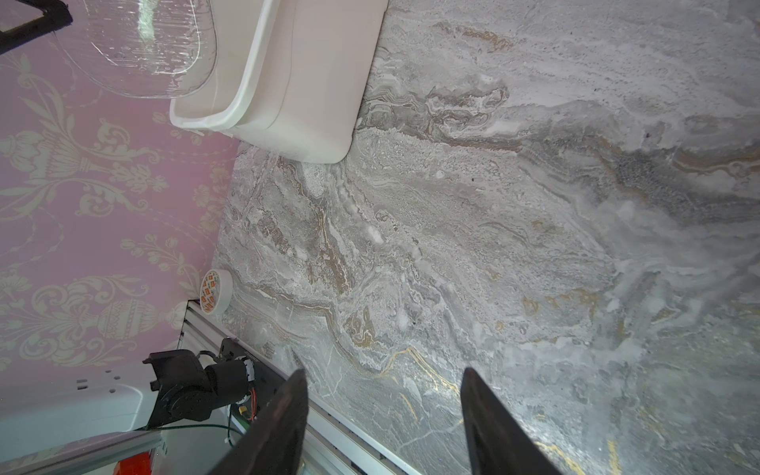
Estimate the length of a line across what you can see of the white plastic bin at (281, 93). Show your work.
Actual size ~ 24.8 cm
Opposite edges: (217, 47), (364, 86)
Size in the image = sqrt((364 - 217)**2 + (86 - 47)**2) = 152 px
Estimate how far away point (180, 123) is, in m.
0.361
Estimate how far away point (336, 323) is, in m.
0.385
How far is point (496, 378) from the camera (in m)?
0.260
